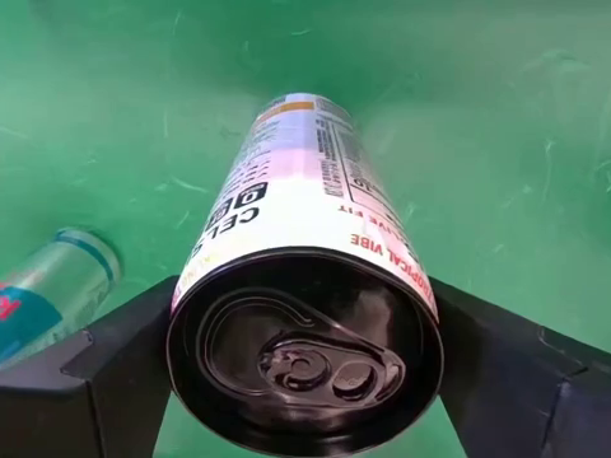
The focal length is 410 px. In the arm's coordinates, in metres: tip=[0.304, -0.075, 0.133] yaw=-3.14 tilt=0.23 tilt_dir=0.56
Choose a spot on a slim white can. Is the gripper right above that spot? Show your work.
Slim white can: at (303, 269)
Spot straight below the gripper: (309, 299)
Gap right in the image ≈ 0.000 m
Gap up in the image ≈ 0.025 m
Image right, in the arm's axes = (cos(yaw), sin(yaw)) = (cos(-3.14), sin(-3.14)) = (-1.000, -0.002)
Image up, in the arm's axes = (-sin(yaw), cos(yaw)) = (0.002, -1.000)
Move = gap right × image right + gap up × image up = 0.000 × (-1.000, -0.002) + 0.025 × (0.002, -1.000) = (0.000, -0.025) m
Target = tip + move = (0.304, -0.075) + (0.000, -0.025) = (0.304, -0.100) m
Length of the move = √(0.000² + (-0.025)²) = 0.025 m
Lined up (within 0.02 m)? 0.025 ≥ 0.02, so no
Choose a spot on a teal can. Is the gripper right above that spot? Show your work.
Teal can: at (5, 312)
Spot straight below the gripper: (309, 299)
Gap right in the image ≈ -0.146 m
Gap up in the image ≈ -0.060 m
Image right, in the arm's axes = (cos(yaw), sin(yaw)) = (cos(-3.14), sin(-3.14)) = (-1.000, -0.002)
Image up, in the arm's axes = (-sin(yaw), cos(yaw)) = (0.002, -1.000)
Move = gap right × image right + gap up × image up = -0.146 × (-1.000, -0.002) + (-0.060) × (0.002, -1.000) = (0.146, 0.060) m
Target = tip + move = (0.304, -0.075) + (0.146, 0.060) = (0.450, -0.015) m
Length of the move = √(0.146² + 0.060²) = 0.158 m
Lined up (within 0.02 m)? 0.158 ≥ 0.02, so no
